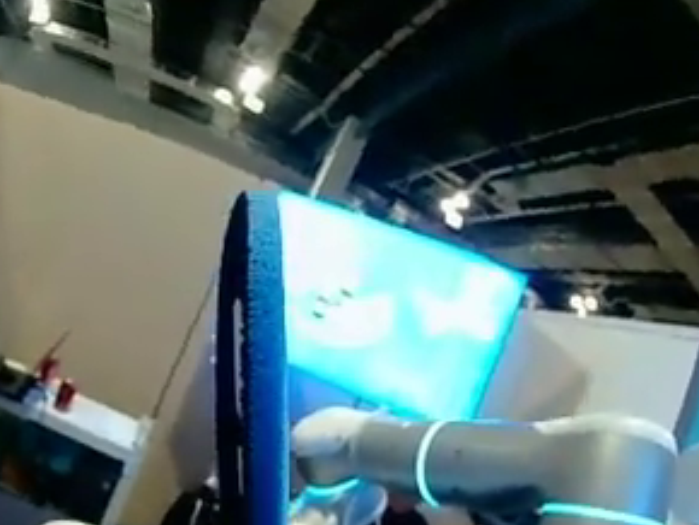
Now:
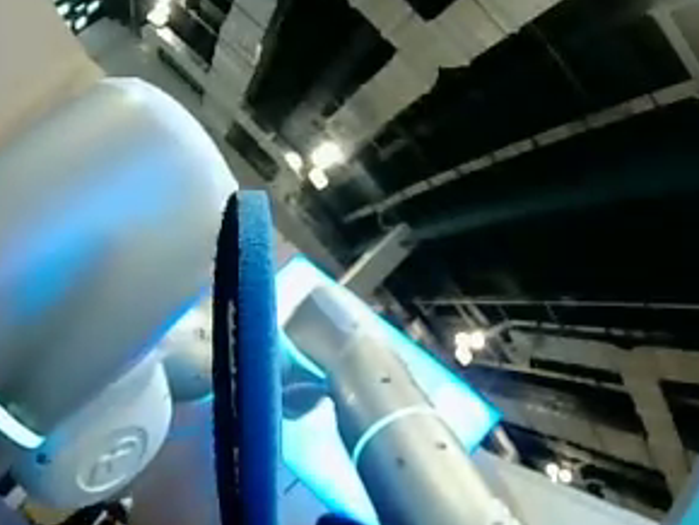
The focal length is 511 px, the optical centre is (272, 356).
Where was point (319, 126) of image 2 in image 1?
[235, 55]
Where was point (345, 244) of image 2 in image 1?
[302, 155]
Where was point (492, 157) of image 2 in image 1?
[412, 25]
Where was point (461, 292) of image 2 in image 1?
[430, 161]
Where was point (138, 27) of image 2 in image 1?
[24, 32]
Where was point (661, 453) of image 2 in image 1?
[674, 255]
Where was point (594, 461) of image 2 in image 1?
[613, 280]
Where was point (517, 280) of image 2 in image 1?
[478, 133]
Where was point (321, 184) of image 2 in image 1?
[258, 107]
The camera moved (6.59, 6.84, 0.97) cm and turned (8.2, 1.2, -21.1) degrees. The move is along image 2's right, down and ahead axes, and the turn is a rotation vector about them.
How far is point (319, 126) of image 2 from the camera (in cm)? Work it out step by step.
Same point in image 1: (235, 55)
Lens distortion: too large to triangulate
Estimated depth ≈ 791.3 cm
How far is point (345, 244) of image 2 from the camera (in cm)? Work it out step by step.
Same point in image 1: (302, 155)
Lens distortion: too large to triangulate
Estimated depth ≈ 970.6 cm
